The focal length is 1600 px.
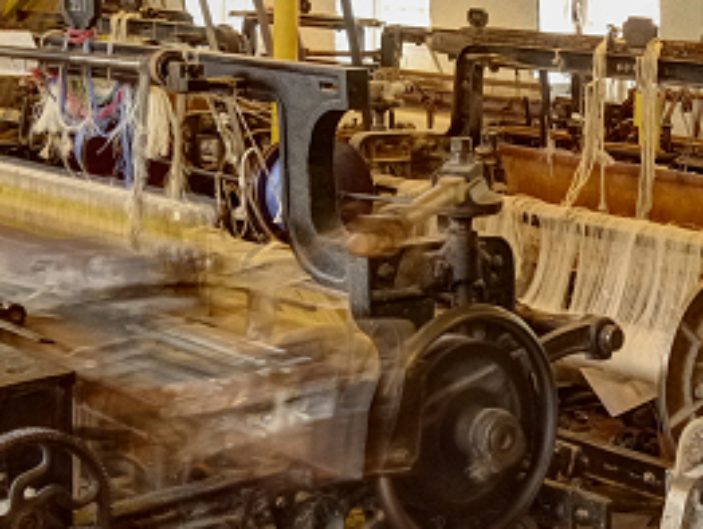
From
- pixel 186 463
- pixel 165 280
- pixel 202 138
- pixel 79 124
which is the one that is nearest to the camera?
pixel 186 463

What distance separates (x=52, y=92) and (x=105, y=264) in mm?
996

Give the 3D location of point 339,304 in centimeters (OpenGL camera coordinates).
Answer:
(-2, -7, -284)

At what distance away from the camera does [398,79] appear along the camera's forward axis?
807 cm

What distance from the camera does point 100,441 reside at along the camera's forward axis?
2.43 meters

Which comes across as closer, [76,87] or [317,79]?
[317,79]

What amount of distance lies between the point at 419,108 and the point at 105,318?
5696mm

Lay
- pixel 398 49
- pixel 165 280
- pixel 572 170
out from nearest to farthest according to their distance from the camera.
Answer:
pixel 165 280 < pixel 572 170 < pixel 398 49

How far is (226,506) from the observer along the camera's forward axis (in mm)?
2628

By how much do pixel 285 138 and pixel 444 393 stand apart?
52cm

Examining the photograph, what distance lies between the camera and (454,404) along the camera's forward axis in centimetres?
279

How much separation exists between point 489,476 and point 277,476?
422mm

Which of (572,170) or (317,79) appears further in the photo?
(572,170)

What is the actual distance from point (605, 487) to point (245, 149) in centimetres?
210

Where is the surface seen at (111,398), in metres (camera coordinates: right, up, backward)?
(-0.36, -0.20, -2.42)

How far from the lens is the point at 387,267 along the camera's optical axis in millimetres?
2753

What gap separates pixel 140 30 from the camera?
6.12m

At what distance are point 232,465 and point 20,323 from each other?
1.36 feet

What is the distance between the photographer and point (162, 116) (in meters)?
3.61

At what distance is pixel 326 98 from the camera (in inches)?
107

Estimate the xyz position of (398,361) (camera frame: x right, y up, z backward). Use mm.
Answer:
(78, -161, -2675)

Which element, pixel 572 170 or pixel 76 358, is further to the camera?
pixel 572 170

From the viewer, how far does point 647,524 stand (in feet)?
16.1
